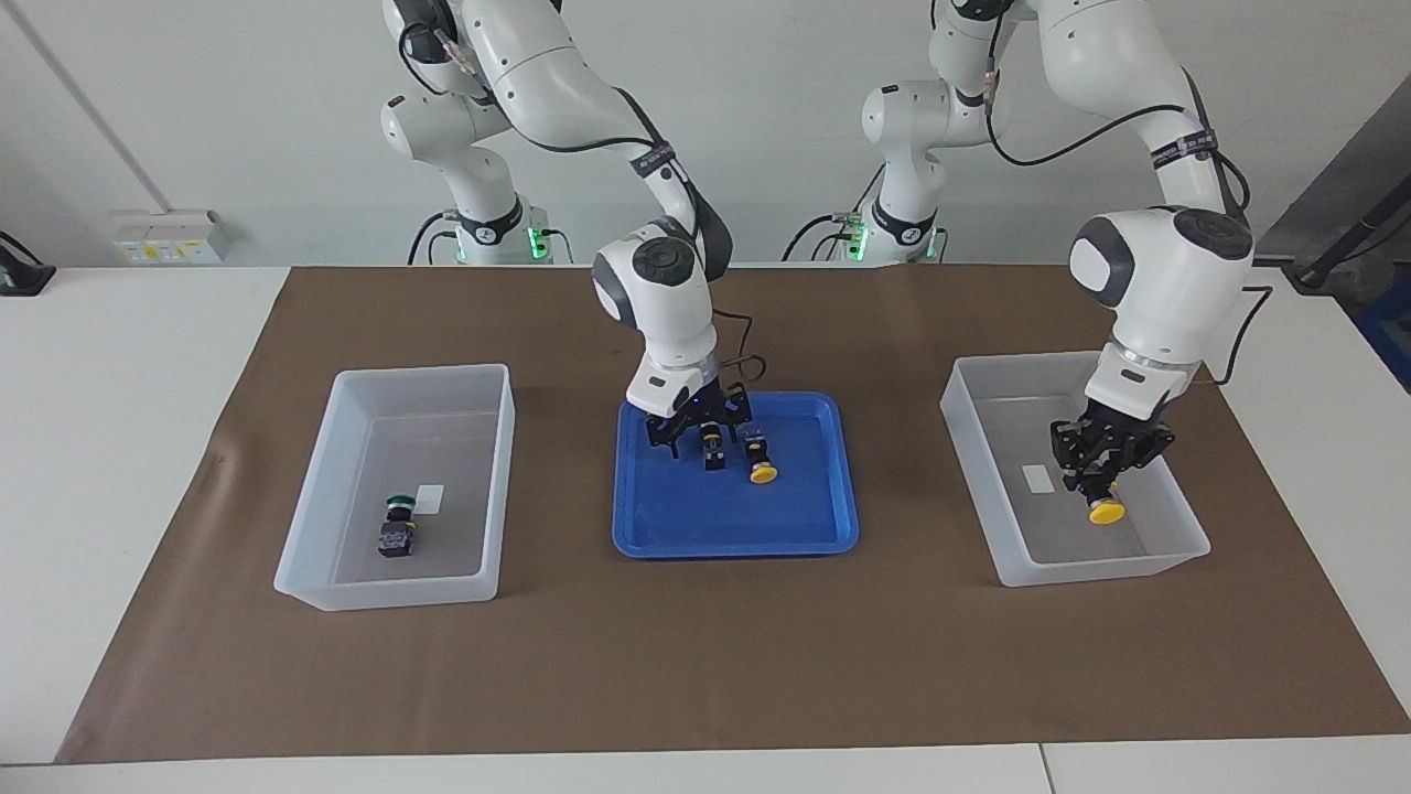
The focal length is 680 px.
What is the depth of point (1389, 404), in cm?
111.2
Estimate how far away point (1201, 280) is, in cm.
62.3
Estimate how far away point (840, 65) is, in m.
1.595
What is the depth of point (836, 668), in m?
0.838
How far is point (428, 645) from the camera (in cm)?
84.3
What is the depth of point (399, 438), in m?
1.016
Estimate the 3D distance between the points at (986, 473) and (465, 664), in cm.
71.5
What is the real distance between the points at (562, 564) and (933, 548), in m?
0.507
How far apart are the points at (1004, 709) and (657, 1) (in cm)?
146.8
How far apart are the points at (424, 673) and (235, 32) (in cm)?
146.6
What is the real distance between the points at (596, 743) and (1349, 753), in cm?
89.0
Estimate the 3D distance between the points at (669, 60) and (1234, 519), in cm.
140.5
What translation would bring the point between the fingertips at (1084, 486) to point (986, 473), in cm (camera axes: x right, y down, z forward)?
-9.9, -1.0, 6.0
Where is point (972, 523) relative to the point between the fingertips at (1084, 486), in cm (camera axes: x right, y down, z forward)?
-10.2, 6.4, 9.9
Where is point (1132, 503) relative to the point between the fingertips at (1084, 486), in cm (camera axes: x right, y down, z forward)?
13.6, 3.9, 11.8
